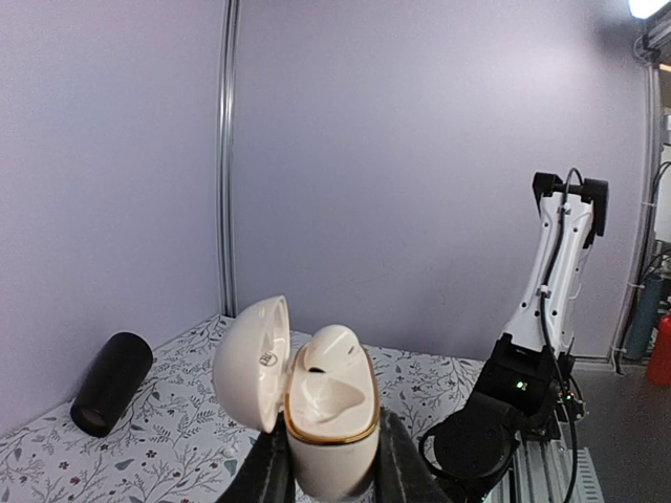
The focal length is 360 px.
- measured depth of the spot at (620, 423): 44.5 cm
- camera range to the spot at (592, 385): 57.5 cm
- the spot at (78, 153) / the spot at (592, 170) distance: 100.8 cm
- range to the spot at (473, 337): 77.3 cm
